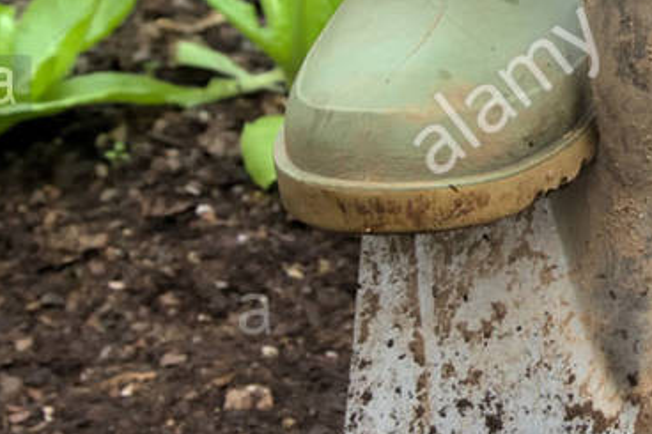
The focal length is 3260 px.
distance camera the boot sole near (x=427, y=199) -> 1021 mm
